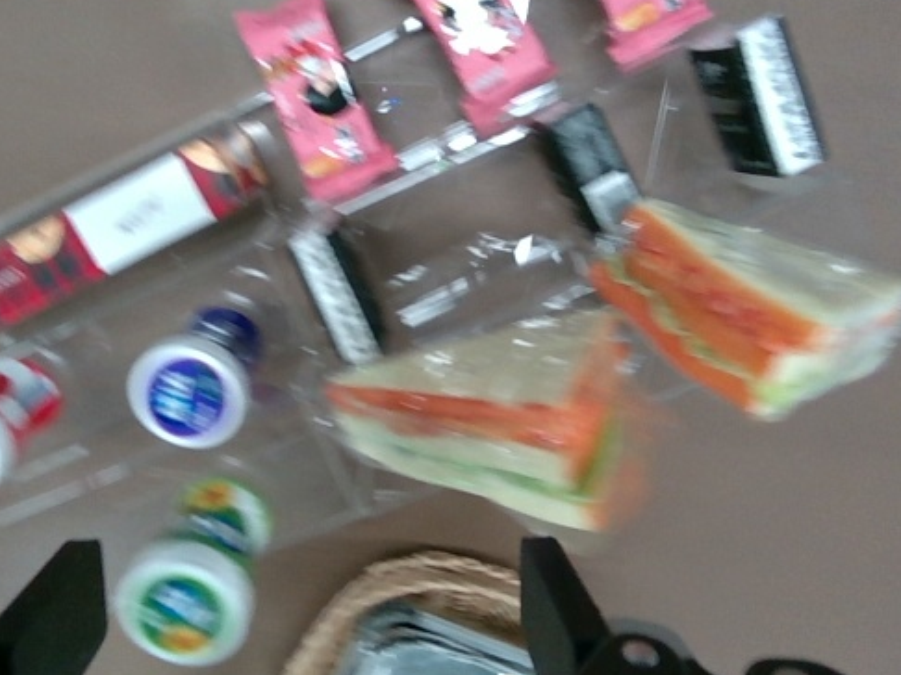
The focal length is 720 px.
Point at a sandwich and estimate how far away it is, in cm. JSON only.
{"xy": [774, 321], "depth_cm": 25.5}
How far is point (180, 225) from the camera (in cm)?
40.2
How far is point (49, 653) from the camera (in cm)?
11.5
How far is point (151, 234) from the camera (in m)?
0.40
